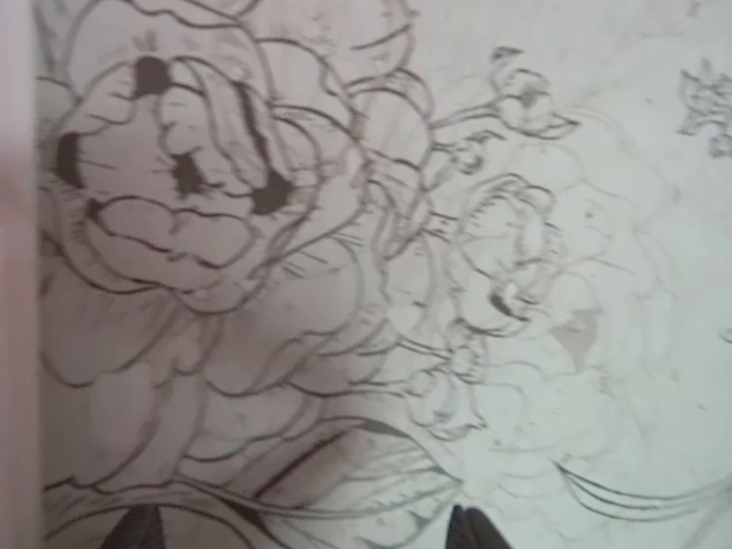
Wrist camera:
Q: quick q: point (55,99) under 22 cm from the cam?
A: Yes.
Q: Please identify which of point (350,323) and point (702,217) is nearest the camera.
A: Point (350,323).
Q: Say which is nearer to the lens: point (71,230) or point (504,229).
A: Point (71,230).
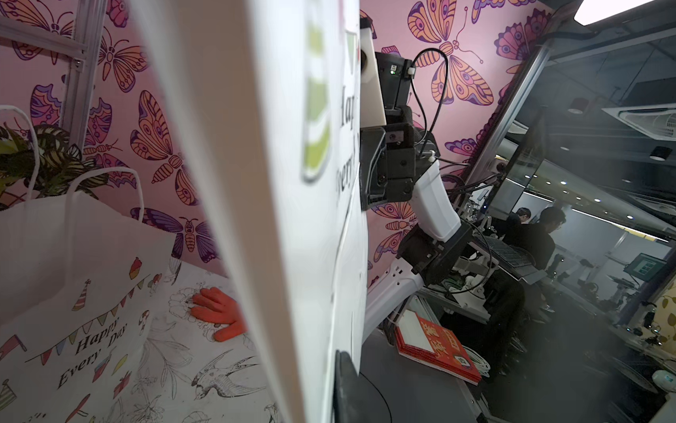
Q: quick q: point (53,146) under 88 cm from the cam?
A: Yes.
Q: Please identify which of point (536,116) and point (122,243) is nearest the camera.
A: Point (122,243).
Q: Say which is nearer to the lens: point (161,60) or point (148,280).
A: Point (161,60).
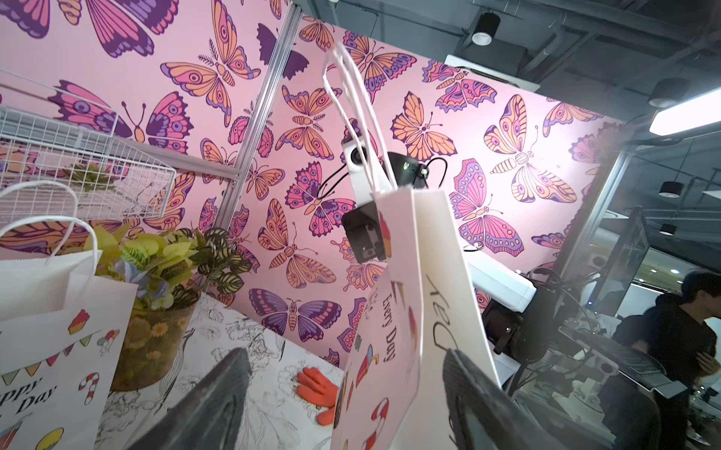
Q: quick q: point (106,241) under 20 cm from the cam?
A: No.
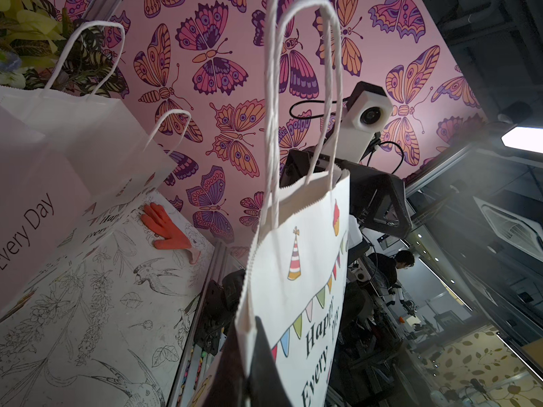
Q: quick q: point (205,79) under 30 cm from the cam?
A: No.
